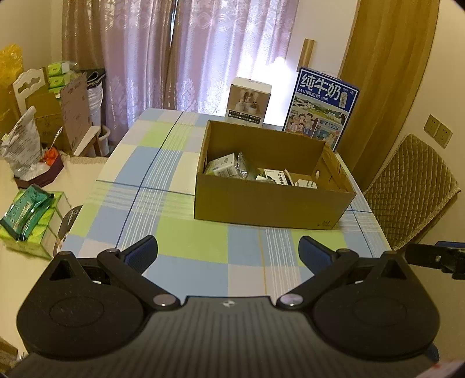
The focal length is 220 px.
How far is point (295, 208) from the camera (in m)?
0.431
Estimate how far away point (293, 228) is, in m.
0.480
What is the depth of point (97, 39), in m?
1.205
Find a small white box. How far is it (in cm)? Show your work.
Location: (249, 96)
Edge pixels: (228, 98), (267, 106)
Apparent size = sqrt((267 - 228)^2 + (106 - 98)^2) = 40 px
Real size ≈ 13.0 cm
Distance from the camera = focal length * real size / apparent size = 220 * 13.0 / 40 = 71.5 cm
